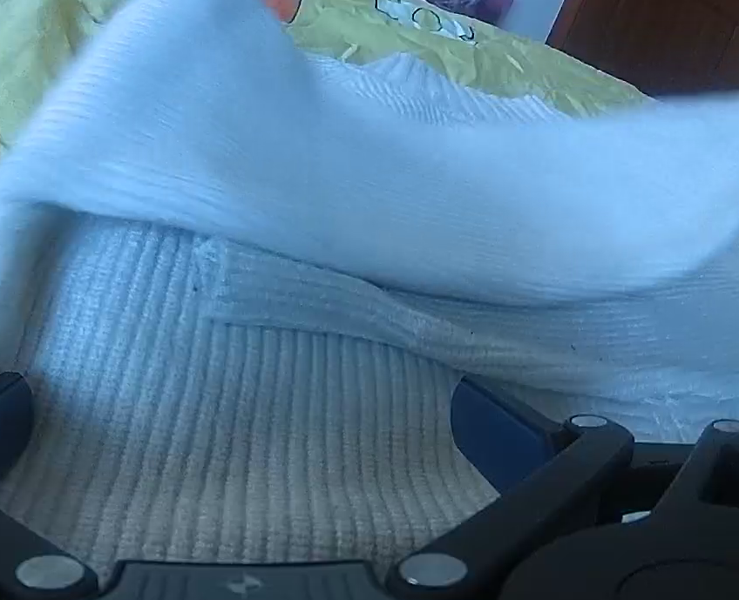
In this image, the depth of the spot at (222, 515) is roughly 5 inches.
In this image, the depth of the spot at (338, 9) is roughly 18 inches.
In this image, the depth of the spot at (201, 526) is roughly 5 inches.
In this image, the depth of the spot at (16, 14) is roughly 10 inches.
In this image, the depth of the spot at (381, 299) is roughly 7 inches.
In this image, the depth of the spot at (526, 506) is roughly 3 inches.
